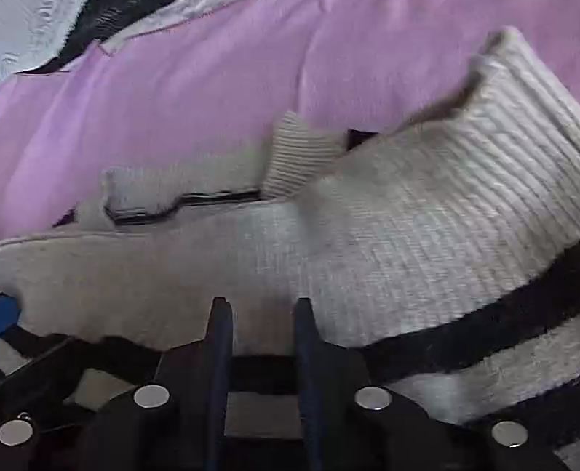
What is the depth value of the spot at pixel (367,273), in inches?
4.9 inches
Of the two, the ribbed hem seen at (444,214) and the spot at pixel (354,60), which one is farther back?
the spot at pixel (354,60)
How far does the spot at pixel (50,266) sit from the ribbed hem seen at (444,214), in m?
0.192 meters
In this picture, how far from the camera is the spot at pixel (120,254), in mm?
190 millimeters
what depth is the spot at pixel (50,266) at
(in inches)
8.3 inches
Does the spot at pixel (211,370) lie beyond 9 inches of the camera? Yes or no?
no
